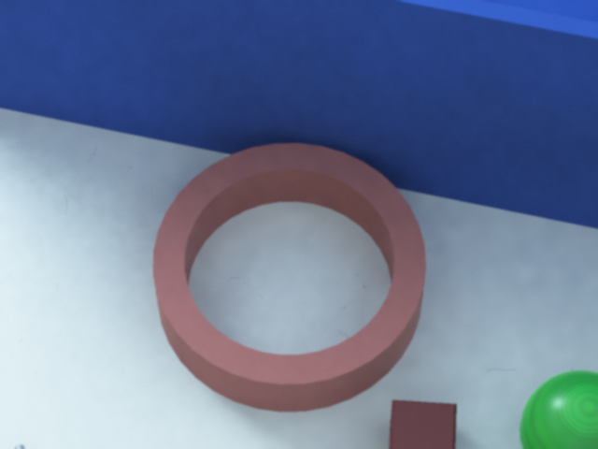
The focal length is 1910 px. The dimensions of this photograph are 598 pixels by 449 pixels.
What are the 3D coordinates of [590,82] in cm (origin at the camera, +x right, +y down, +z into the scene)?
(9.8, -4.8, 64.4)

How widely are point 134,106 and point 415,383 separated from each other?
150 mm

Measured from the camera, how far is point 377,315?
68.0 centimetres

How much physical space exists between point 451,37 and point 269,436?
15.7 cm

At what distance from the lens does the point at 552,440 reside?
0.644 metres

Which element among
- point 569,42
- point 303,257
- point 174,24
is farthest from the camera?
point 303,257

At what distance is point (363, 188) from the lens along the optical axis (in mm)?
706

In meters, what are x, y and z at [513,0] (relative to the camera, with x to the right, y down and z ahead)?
(0.087, -0.090, 0.773)

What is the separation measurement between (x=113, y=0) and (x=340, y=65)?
0.271 feet

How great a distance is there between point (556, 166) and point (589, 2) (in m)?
0.107

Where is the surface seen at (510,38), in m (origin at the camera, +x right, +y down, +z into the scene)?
(0.070, -0.061, 0.633)

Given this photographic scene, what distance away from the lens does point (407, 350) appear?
2.298ft

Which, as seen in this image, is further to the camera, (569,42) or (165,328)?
(165,328)

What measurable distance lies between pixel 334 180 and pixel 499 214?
0.220 ft

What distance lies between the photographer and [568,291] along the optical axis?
71.2 cm

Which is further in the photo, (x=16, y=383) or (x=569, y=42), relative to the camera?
(x=16, y=383)

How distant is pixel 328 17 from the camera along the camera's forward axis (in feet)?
2.123

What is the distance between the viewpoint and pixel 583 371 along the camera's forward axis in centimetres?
65.8

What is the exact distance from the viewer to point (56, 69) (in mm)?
717

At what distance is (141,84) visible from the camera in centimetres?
71.2

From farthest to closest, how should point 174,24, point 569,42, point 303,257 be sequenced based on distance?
point 303,257
point 174,24
point 569,42

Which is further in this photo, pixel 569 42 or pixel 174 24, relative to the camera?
pixel 174 24

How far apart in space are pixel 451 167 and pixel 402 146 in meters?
0.021
